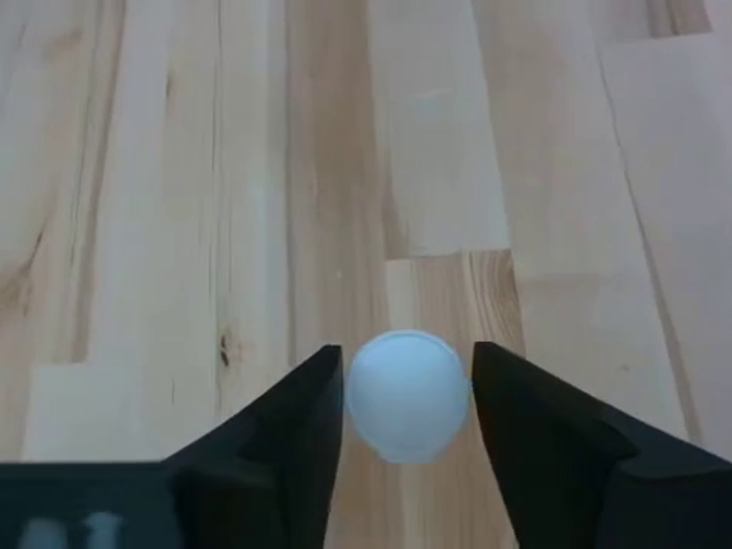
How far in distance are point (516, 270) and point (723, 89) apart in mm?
103

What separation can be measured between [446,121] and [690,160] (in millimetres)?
86

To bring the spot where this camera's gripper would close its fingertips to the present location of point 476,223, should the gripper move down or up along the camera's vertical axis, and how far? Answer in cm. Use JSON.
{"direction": "up", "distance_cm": 3.8}

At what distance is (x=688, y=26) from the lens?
0.617 feet

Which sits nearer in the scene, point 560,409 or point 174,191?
point 560,409

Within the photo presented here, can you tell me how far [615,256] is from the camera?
0.164m

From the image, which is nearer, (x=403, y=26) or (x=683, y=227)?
(x=683, y=227)

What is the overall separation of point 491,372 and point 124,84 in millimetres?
205

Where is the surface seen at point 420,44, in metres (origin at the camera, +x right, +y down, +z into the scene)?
(0.022, -0.093, 0.200)

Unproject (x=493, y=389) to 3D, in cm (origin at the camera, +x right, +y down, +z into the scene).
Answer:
(2.3, 2.1, 9.1)

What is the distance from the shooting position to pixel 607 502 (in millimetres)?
56

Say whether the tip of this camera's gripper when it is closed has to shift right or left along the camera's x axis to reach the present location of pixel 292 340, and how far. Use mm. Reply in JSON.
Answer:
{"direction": "left", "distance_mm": 34}

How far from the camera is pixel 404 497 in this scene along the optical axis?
14.9 centimetres

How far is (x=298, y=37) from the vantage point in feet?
0.687

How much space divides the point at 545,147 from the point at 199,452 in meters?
0.162

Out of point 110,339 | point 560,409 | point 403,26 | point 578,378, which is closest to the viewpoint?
point 560,409

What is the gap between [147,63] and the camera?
21.6 cm

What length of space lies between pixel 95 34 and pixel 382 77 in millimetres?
138

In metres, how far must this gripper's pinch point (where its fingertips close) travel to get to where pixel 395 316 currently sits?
0.058

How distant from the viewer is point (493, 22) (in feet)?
0.654

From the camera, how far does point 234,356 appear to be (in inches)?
6.68

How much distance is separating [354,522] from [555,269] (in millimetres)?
104

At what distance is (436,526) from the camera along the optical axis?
0.146 m

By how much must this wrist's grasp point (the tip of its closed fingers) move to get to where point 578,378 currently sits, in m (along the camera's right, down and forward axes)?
(0.058, 0.012, 0.045)

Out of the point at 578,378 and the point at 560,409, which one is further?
the point at 578,378

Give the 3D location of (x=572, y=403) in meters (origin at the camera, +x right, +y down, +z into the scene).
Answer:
(0.031, 0.019, 0.074)

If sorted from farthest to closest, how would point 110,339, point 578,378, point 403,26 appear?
point 403,26, point 110,339, point 578,378
